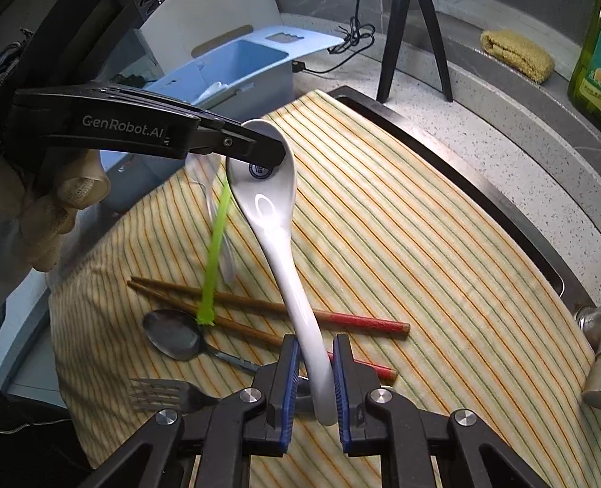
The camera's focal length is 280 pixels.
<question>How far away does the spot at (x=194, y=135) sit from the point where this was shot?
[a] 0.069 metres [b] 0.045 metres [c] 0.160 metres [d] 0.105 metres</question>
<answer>d</answer>
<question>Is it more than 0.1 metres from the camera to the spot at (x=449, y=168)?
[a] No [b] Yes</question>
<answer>b</answer>
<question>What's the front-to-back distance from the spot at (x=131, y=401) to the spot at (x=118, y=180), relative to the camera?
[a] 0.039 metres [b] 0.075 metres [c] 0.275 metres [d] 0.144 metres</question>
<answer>b</answer>
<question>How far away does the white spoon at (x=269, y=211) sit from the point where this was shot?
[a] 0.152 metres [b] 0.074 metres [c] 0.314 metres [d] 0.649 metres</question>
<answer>a</answer>
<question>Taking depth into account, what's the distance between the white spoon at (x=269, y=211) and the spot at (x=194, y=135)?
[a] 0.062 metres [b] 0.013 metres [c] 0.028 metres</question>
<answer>a</answer>
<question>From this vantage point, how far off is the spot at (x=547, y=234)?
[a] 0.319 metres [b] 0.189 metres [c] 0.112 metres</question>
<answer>b</answer>
